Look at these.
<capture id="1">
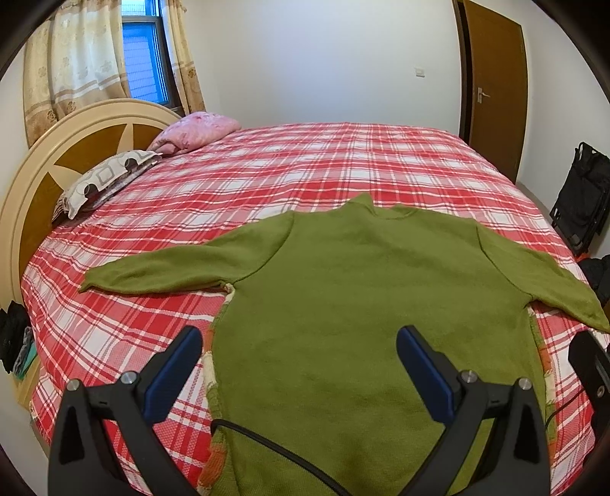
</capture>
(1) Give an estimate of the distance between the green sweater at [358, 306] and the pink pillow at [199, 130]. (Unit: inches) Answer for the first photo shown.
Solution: 55.4 in.
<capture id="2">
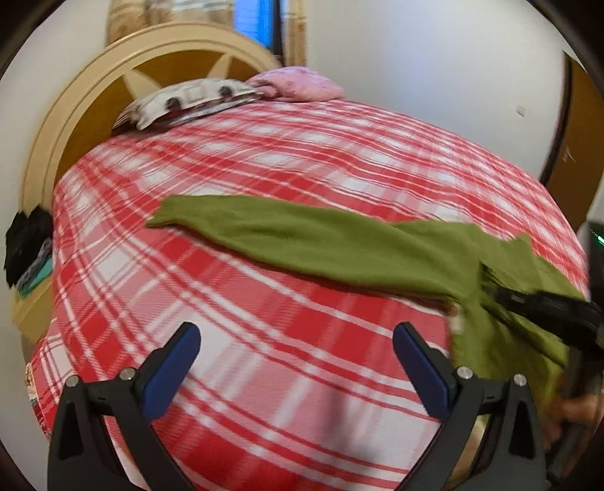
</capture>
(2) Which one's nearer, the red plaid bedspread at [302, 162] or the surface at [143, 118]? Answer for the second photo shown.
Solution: The red plaid bedspread at [302, 162].
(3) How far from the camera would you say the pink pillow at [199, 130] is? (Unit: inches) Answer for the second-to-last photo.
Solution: 45.8 in.
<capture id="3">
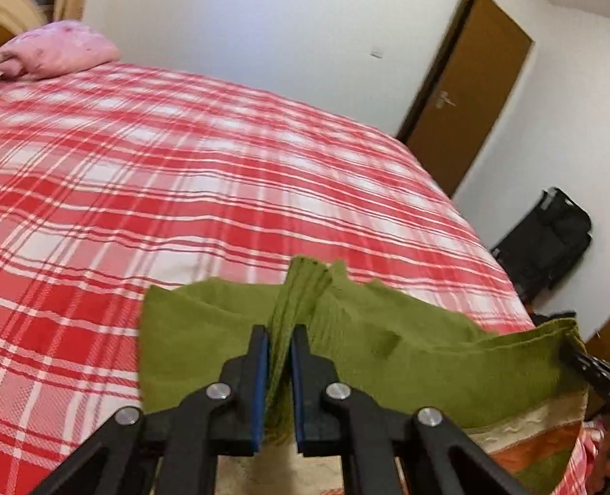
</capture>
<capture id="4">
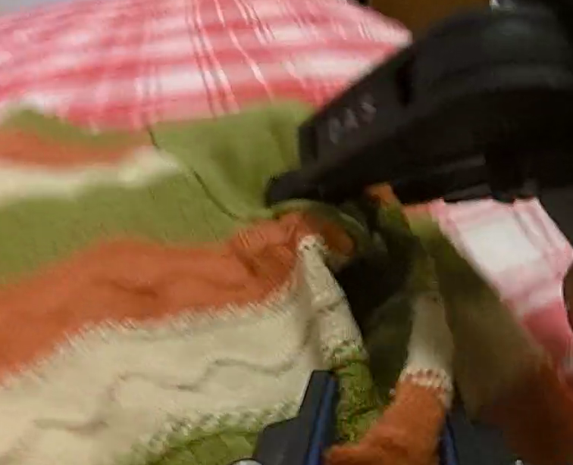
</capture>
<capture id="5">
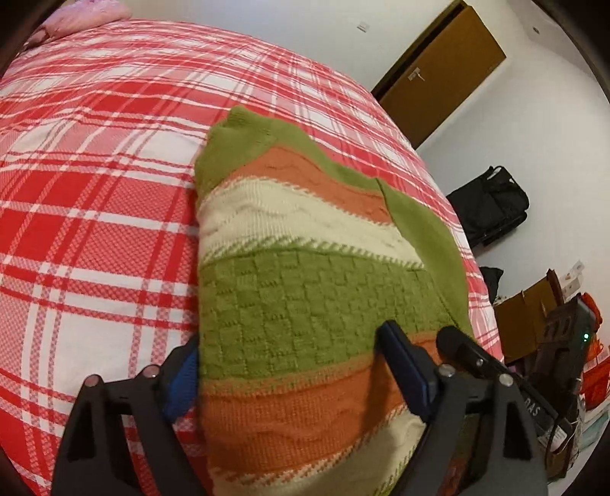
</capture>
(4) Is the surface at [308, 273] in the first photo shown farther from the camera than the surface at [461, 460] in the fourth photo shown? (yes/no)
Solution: Yes.
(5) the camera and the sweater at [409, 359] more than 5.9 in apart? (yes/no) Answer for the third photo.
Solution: Yes.
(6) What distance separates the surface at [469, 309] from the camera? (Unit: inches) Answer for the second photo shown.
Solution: 7.0 in.
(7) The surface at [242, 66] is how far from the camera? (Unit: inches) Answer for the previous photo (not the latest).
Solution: 21.0 in.
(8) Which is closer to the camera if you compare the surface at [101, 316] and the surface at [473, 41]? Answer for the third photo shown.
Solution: The surface at [101, 316].
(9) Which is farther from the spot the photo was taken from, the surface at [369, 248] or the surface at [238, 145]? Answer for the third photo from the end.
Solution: The surface at [238, 145].
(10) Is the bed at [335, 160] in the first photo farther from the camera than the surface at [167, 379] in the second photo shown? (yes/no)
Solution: Yes.
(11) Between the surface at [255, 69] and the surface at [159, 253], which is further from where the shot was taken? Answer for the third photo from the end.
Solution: The surface at [255, 69].
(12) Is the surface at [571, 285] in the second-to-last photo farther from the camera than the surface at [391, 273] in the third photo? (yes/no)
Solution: No.
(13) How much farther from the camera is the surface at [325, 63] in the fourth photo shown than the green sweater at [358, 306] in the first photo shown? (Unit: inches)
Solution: 11.5 in.
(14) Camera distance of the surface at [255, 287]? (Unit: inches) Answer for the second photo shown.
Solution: 8.0 in.
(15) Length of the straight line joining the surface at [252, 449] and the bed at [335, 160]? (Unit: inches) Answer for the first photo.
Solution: 26.6 in.
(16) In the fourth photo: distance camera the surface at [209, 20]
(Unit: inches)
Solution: 29.6 in.
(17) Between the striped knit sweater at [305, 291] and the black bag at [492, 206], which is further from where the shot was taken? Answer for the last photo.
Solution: The black bag.
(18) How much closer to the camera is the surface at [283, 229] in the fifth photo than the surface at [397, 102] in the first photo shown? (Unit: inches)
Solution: 62.8 in.
